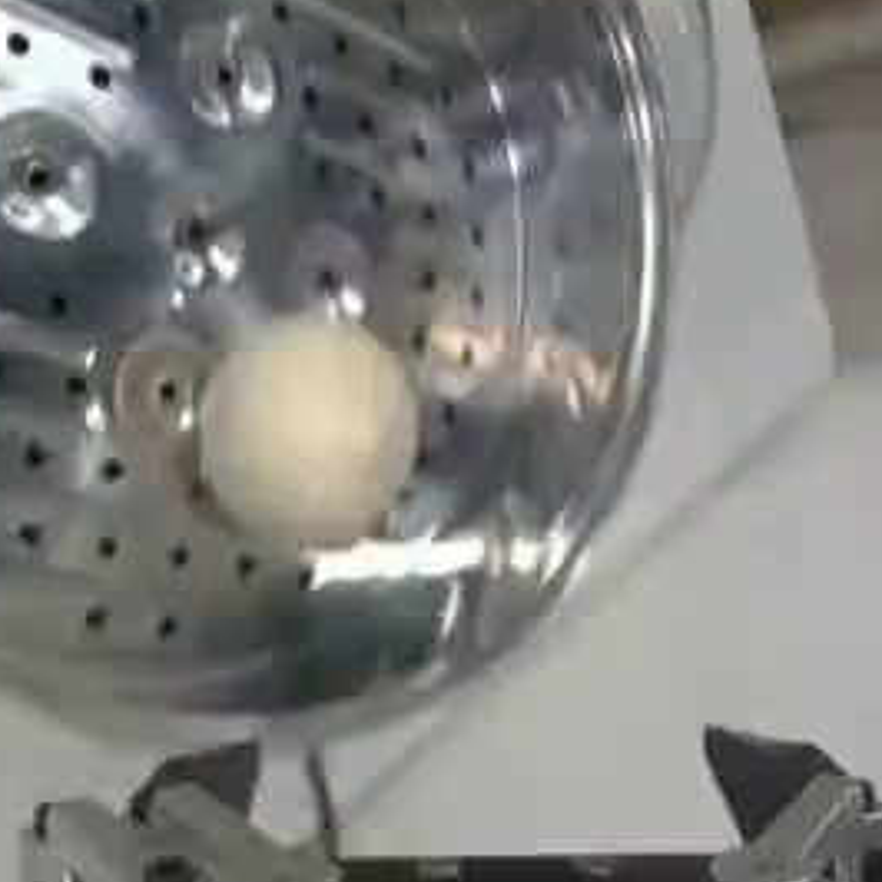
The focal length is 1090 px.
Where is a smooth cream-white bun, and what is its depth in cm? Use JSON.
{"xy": [310, 402], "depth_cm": 33.3}
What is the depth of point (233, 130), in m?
0.351
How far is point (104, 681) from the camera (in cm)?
26.5
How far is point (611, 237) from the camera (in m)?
0.390
